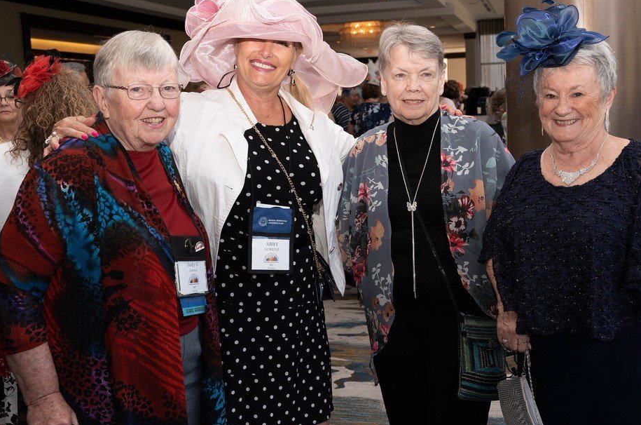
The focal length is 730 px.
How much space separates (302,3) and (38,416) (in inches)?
511

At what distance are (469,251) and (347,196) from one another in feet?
1.46

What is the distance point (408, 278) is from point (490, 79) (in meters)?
20.2

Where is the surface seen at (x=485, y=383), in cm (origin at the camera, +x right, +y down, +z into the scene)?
(48, 49, 209)

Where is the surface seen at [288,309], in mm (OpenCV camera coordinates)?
(-94, 289, 2185)

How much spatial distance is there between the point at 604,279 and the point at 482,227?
43cm

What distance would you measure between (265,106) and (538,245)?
96 cm

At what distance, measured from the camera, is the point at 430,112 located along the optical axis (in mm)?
2188

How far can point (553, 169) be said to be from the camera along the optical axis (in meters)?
1.89

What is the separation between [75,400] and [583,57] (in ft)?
4.80

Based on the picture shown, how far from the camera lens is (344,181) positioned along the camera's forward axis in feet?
7.75

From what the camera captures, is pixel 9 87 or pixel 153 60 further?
pixel 9 87

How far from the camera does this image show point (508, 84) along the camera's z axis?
3.49 metres

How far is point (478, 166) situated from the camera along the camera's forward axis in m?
2.11

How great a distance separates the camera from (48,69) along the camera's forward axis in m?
2.42

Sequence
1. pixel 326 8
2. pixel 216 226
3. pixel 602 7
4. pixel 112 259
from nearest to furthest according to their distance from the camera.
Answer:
1. pixel 112 259
2. pixel 216 226
3. pixel 602 7
4. pixel 326 8

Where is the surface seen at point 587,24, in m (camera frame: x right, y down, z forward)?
(1.31, -0.92, 3.55)

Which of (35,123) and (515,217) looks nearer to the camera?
(515,217)

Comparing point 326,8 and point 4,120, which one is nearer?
point 4,120

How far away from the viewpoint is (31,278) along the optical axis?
62.9 inches

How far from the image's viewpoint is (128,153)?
5.95 ft

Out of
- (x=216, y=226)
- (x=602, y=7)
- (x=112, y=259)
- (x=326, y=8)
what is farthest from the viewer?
(x=326, y=8)

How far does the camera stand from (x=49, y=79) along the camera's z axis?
2.44 m
